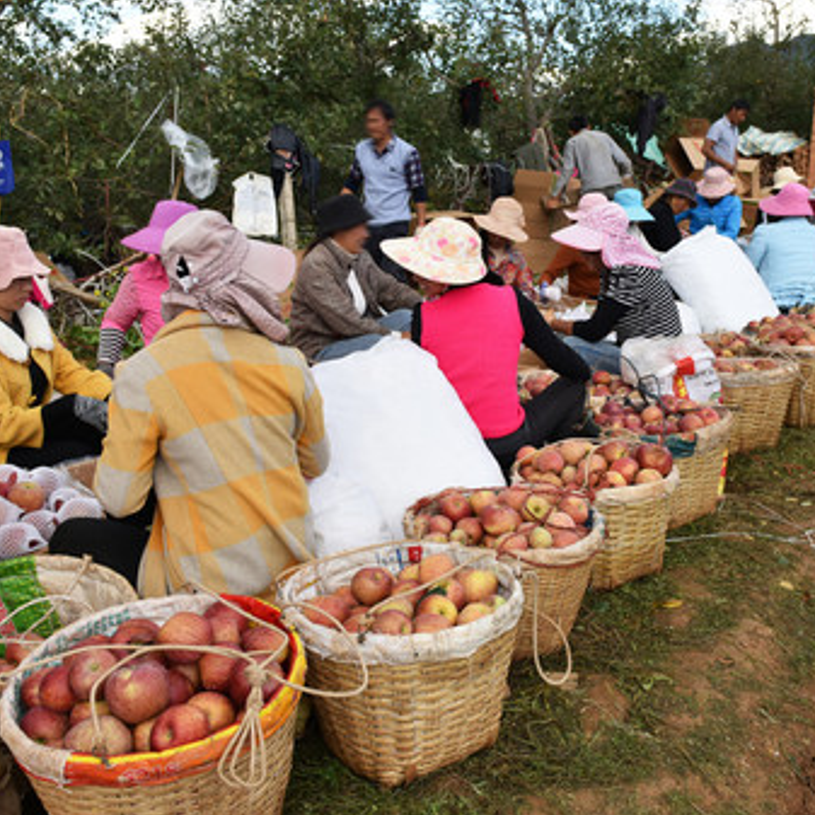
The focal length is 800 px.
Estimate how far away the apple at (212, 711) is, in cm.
197.4
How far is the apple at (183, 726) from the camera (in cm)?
188.6
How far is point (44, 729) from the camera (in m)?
1.961
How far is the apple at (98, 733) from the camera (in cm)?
187.7
